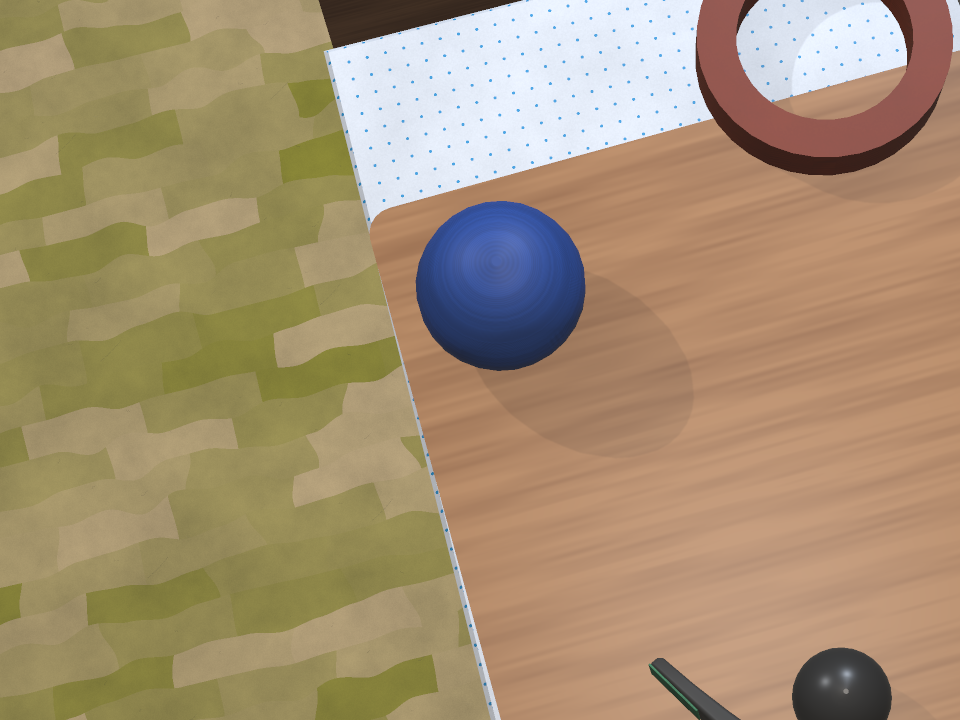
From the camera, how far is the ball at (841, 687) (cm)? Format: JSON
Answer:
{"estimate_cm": 96.5}
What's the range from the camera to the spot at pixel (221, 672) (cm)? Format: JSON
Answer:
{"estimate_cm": 190.2}
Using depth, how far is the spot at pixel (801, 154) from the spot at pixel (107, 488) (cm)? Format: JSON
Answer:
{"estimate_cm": 102.2}
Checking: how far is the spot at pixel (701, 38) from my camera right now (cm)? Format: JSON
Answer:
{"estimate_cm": 105.4}
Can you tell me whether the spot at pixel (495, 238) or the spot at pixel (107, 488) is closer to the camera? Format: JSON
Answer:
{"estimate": "spot at pixel (495, 238)"}
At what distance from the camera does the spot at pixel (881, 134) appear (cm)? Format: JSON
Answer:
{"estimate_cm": 103.8}
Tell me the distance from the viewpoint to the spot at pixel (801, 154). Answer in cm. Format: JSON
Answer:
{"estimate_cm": 103.8}
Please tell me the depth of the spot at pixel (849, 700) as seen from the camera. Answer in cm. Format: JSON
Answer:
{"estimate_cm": 96.4}
